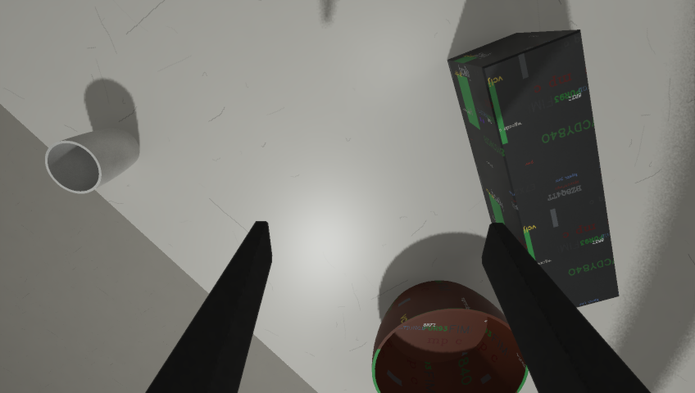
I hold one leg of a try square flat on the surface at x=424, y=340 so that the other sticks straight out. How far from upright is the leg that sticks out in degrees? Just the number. 0
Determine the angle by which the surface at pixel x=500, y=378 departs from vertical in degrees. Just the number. 10
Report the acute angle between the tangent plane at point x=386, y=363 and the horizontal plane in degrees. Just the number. 73
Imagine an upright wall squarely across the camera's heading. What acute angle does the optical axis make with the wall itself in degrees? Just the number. 22
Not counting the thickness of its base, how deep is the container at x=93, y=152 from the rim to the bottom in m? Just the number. 0.038
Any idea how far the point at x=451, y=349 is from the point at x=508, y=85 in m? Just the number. 0.217
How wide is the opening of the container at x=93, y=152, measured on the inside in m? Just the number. 0.028
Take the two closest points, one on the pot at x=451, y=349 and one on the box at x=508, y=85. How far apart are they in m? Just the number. 0.023
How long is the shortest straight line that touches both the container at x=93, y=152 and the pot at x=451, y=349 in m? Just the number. 0.190
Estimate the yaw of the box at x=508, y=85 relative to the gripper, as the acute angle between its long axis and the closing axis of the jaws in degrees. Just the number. 69
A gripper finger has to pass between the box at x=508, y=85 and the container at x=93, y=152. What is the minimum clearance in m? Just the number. 0.197
